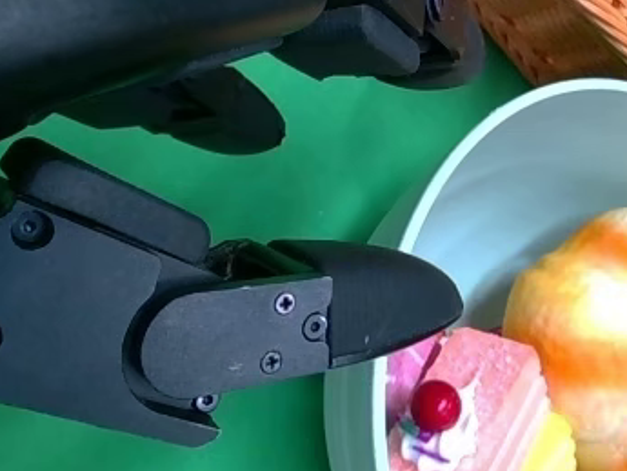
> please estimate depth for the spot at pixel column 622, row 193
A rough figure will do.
The spot at pixel column 622, row 193 has a depth from the camera of 10 in.
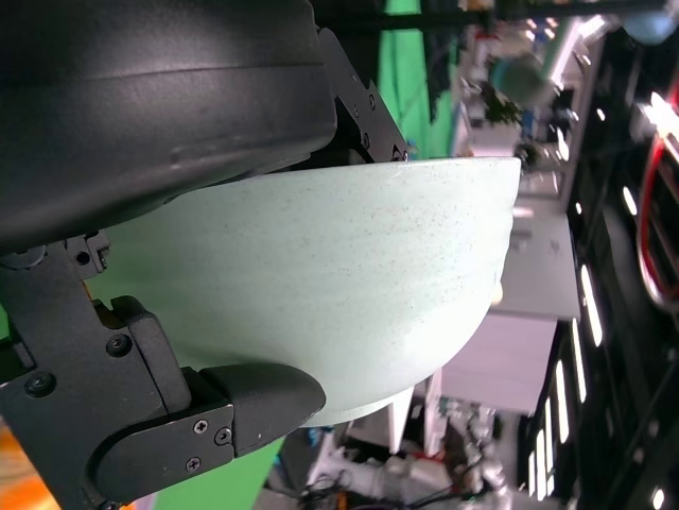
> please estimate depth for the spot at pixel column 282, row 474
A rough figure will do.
The spot at pixel column 282, row 474 has a depth from the camera of 55 in.
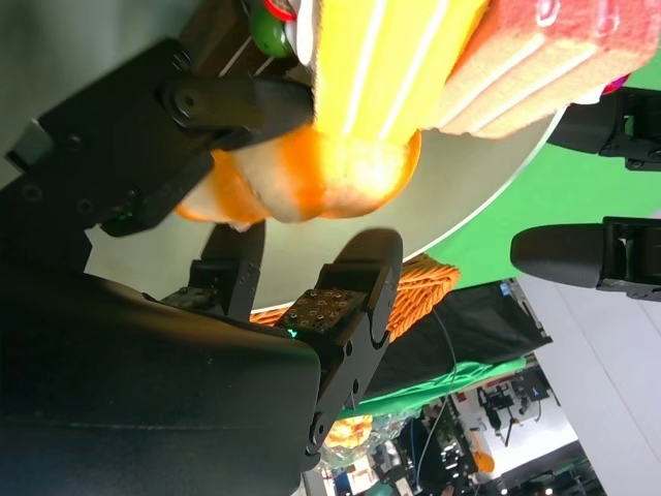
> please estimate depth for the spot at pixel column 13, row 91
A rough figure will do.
The spot at pixel column 13, row 91 has a depth from the camera of 6 in.
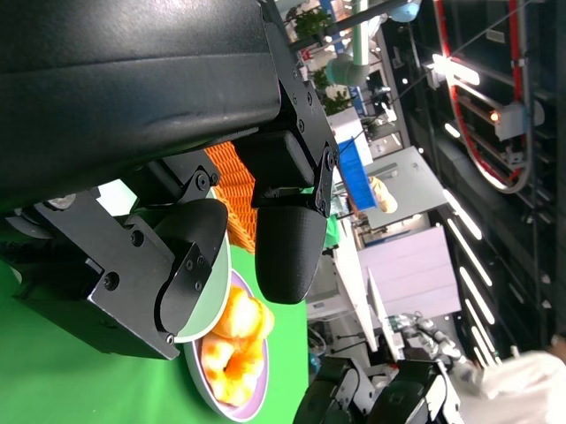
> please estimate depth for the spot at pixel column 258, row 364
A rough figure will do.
The spot at pixel column 258, row 364 has a depth from the camera of 18 in.
